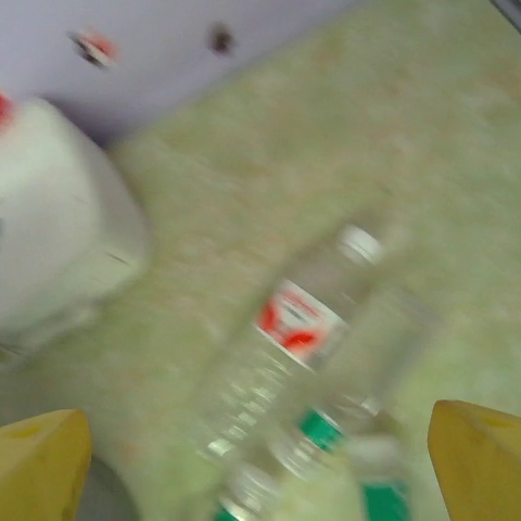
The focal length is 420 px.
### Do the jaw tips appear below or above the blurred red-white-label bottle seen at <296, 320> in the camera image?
below

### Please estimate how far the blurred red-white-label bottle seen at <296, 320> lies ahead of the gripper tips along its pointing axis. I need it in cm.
21.5 cm

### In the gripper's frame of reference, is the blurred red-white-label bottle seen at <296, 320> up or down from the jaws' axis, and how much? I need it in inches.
down: 4.4 in

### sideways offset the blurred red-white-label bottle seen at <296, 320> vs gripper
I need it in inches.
right: 1.4 in

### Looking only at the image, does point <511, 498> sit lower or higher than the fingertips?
lower

